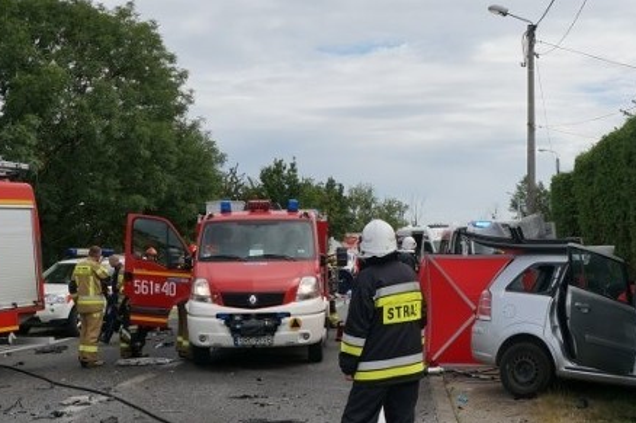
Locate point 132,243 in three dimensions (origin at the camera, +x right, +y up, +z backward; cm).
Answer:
(-262, -47, -1456)

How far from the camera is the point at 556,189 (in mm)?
24987

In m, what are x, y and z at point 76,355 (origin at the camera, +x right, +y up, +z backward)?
(-3.77, -2.27, -16.03)

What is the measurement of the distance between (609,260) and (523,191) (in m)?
45.1

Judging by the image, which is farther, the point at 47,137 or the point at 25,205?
the point at 47,137

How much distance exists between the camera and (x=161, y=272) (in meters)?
14.7

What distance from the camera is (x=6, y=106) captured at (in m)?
27.6

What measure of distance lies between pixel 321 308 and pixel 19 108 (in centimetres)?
1642

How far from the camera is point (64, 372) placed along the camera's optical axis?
13.7 meters

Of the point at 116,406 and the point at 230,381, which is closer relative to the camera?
the point at 116,406

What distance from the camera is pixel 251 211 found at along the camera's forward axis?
49.3ft

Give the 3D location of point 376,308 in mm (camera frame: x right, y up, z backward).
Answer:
(374, -619, -6274)

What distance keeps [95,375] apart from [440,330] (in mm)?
4728

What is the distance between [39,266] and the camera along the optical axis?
15.1m

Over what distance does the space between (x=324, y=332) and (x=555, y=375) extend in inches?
173

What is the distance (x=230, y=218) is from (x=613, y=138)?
6.81 meters

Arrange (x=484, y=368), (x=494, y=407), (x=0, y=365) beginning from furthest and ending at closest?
(x=0, y=365) → (x=484, y=368) → (x=494, y=407)

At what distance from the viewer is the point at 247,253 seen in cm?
1425

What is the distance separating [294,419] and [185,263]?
568 centimetres

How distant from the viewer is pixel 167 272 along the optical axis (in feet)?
48.4

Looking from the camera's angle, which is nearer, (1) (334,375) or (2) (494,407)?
(2) (494,407)

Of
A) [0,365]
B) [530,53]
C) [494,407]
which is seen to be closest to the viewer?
[494,407]

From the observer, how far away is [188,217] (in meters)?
37.9
